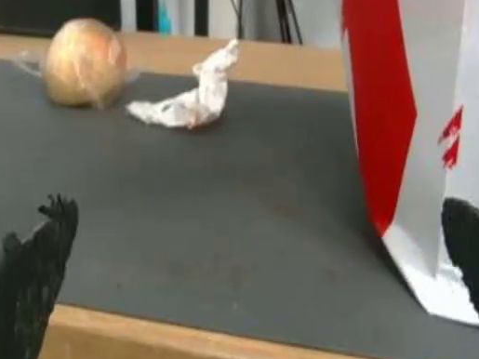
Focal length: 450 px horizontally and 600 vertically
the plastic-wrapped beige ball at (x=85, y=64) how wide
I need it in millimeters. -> Just about 85 millimeters.
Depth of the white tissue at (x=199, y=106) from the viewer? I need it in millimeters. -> 444 millimeters, roughly.
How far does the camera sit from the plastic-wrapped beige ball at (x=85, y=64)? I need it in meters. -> I'd say 0.464 meters.
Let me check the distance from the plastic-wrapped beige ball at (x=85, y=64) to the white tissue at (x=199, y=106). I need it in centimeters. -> About 12.6 centimeters, straight-line.
